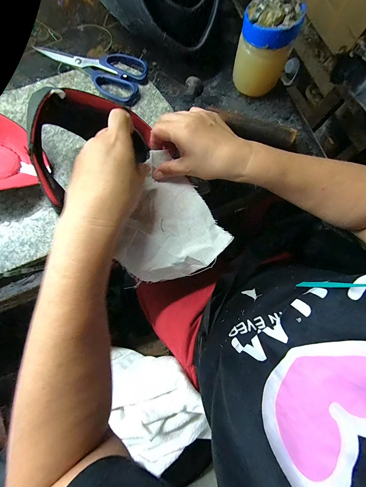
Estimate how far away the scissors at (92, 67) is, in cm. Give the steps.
Opposite edges: (34, 47), (144, 84)
Actual size across the view ~ 18.4 cm
Size in pixels = sqrt((144 - 34)**2 + (84 - 47)**2) = 116 px
Focal length ~ 210 px
Depth = focal length * actual size / size in pixels = 210 * 18.4 / 116 = 33.3 cm
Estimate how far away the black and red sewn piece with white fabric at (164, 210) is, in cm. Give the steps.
Opposite edges: (41, 88), (184, 276)
Actual size across the view ~ 28.2 cm
Size in pixels = sqrt((184 - 41)**2 + (276 - 88)**2) = 236 px
Depth = focal length * actual size / size in pixels = 210 * 28.2 / 236 = 25.1 cm
